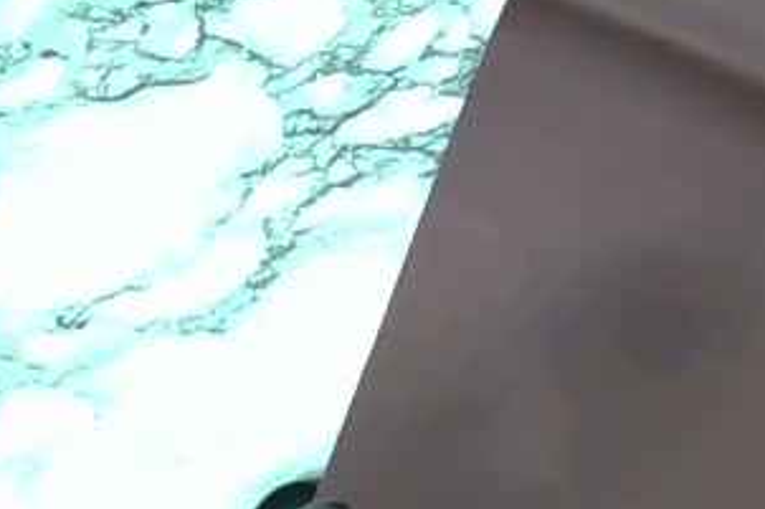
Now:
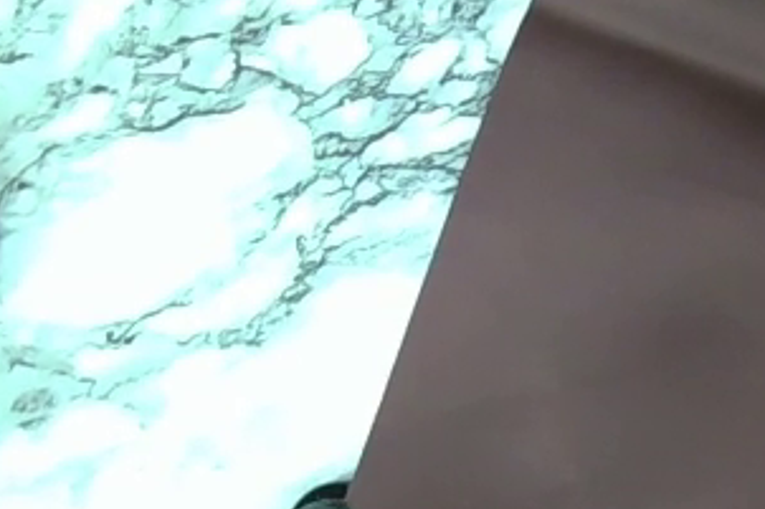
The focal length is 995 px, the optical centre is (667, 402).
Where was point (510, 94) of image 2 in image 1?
[494, 76]
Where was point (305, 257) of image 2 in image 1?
[272, 240]
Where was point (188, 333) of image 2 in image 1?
[146, 318]
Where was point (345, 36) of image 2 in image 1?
[319, 6]
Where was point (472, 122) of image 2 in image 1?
[453, 102]
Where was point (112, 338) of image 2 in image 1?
[63, 322]
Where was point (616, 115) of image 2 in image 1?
[606, 99]
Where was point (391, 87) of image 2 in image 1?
[367, 62]
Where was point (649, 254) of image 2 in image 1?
[638, 246]
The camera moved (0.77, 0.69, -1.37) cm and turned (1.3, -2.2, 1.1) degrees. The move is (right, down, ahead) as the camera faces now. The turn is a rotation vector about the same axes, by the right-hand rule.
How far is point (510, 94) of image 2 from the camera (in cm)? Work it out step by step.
In image 1: (494, 76)
Lens distortion: small
Corrected for the turn = (494, 76) rotated by (-1.3, 2.2, -1.1) degrees = (528, 106)
Disparity in x = 528 − 510 = 18 px
Pixels from centre = 528 − 667 = -139 px
Depth = (focal length × move right − pixels from centre × move ahead) / disparity = (995 × 0.77 − (-139) × (-1.37)) / 18 = (766.15 − 190.43) / 18 = 575.72 / 18 = 32.0 cm
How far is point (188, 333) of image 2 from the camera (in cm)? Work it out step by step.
In image 1: (146, 318)
Lens distortion: small
Corrected for the turn = (146, 318) rotated by (-1.3, 2.2, -1.1) degrees = (193, 352)
Disparity in y = 352 − 333 = 19 px
Pixels from centre = 352 − 402 = -50 px
Depth = (focal length × move down − pixels from centre × move ahead) / disparity = (995 × 0.69 − (-50) × (-1.37)) / 19 = (686.55 − 68.5) / 19 = 618.05 / 19 = 32.5 cm
